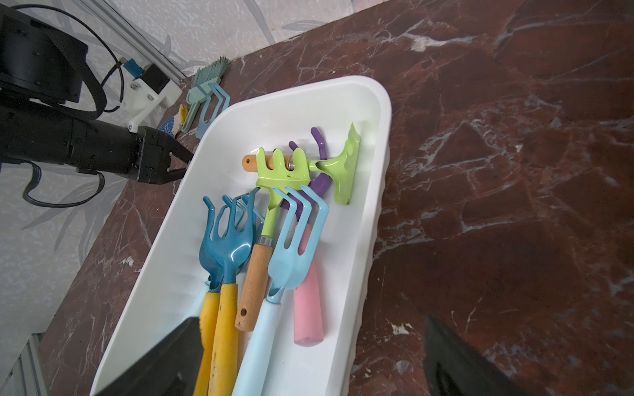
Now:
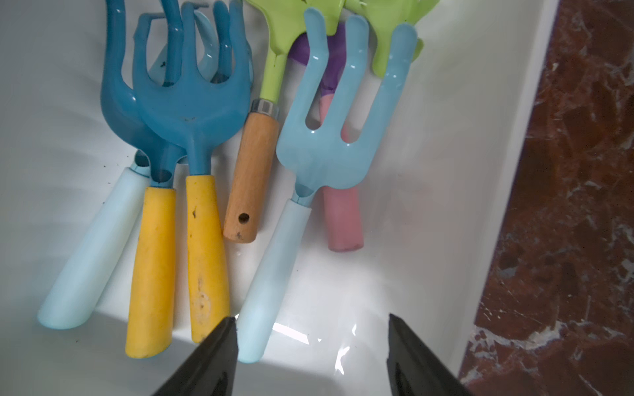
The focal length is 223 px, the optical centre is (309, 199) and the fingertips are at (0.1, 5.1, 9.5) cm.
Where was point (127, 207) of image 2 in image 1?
[199, 304]
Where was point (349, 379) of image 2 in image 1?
out of view
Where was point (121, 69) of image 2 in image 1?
[210, 233]
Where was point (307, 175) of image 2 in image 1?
[280, 280]
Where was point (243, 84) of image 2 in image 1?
[249, 230]
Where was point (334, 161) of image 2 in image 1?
[292, 269]
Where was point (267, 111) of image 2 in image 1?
[263, 242]
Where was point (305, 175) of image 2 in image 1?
[279, 280]
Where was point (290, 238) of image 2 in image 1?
[264, 328]
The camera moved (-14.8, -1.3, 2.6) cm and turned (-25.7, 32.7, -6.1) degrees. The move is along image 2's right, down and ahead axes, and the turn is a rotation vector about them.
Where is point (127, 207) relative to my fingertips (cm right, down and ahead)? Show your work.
In image 1: (199, 304)
Lens distortion: small
Corrected for the turn = (199, 304) rotated by (25.7, -32.7, 6.1) degrees = (-35, 198)
Parallax in x = -35 − 127 = -162 px
Pixels from centre = -35 − 309 = -344 px
Depth = (focal length × move right − pixels from centre × move ahead) ÷ parallax = (223 × (-14.8) − (-344) × 2.6) ÷ (-162) = (-3300.4 − (-894.4)) ÷ (-162) = -2406 ÷ (-162) = 14.9 cm
Right of the camera = (x − centre x) × depth ÷ focal length = (127 − 309) × 14.9 ÷ 223 = -12.2 cm
Down from the camera = (y − centre y) × depth ÷ focal length = (207 − 199) × 14.9 ÷ 223 = 0.5 cm
Offset = (right, down, depth) − fingertips = (-12.2, 0.5, 14.9) − (0.1, 5.1, 9.5) = (-12.3, -4.6, 5.4) cm
Would the fingertips close on that exact spot? no
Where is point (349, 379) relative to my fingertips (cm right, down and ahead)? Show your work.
In image 1: out of view, so can't triangulate
Depth by eye ≈ 16.0 cm
Right of the camera ≈ 2.8 cm
Down from the camera ≈ 12.1 cm
Offset = (right, down, depth) − fingertips = (2.8, 12.1, 16.0) − (0.1, 5.1, 9.5) = (2.7, 7.0, 6.5) cm
Would the fingertips close on that exact spot? no
